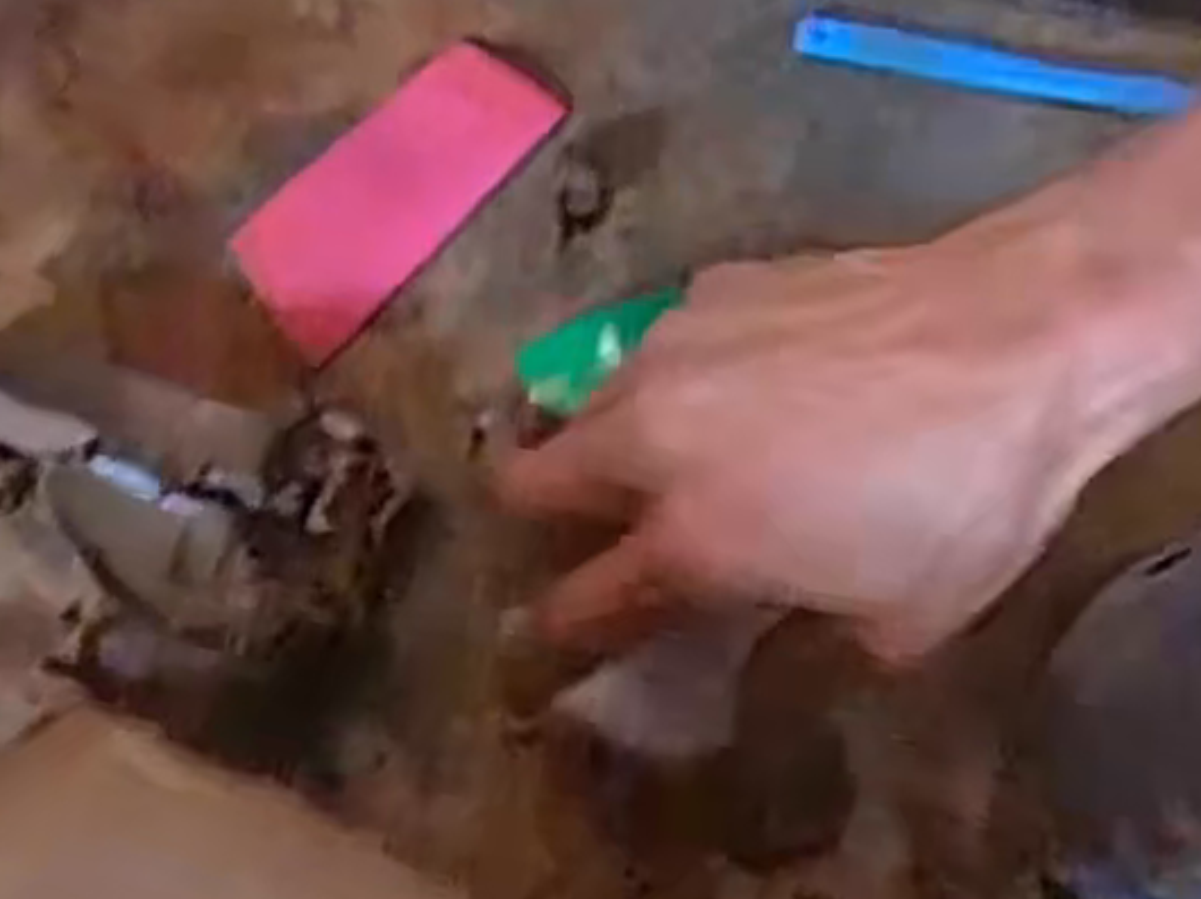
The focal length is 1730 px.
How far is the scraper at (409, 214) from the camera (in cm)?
52.5
